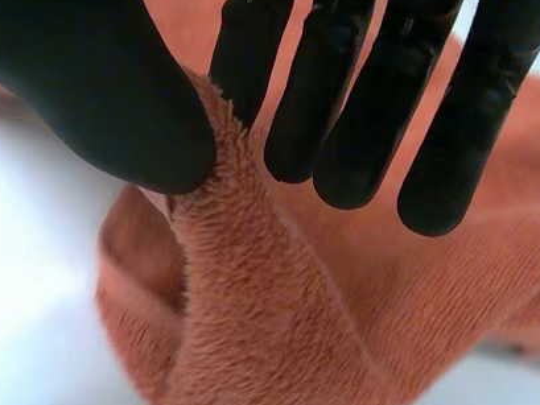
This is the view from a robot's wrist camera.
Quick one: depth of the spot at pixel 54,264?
7.1 in
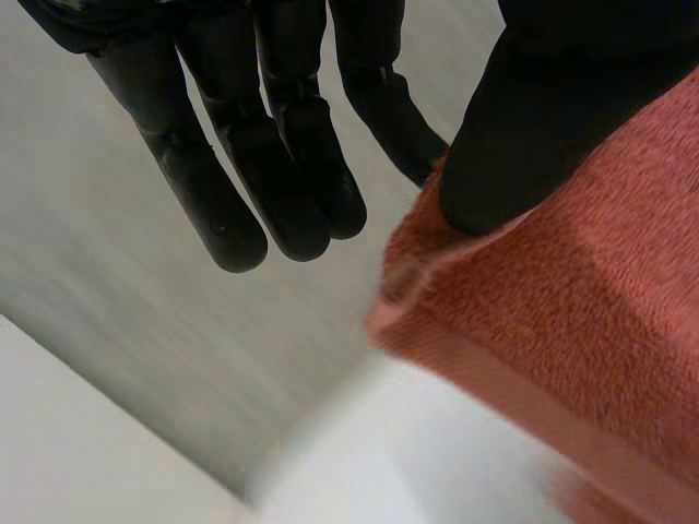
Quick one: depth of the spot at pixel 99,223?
20.6 in
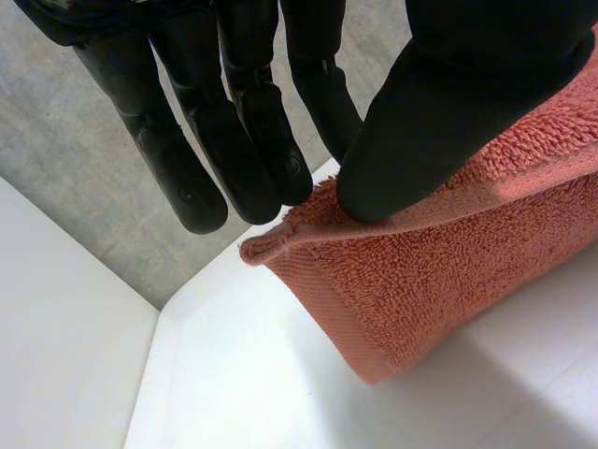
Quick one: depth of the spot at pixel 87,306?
19.8 in
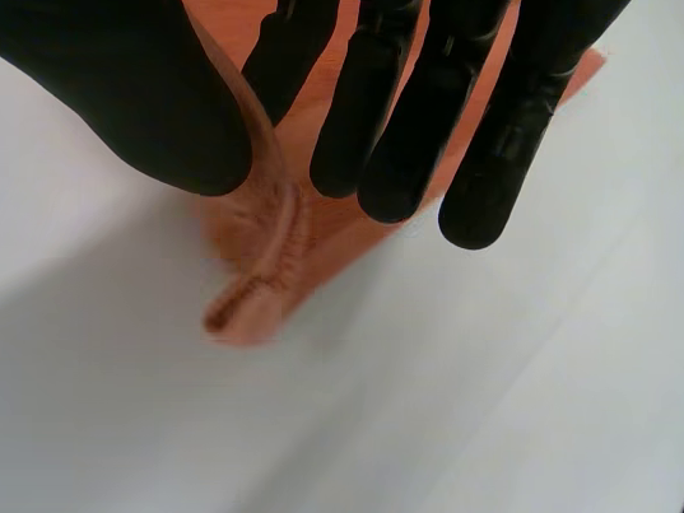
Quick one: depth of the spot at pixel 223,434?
7.2 in
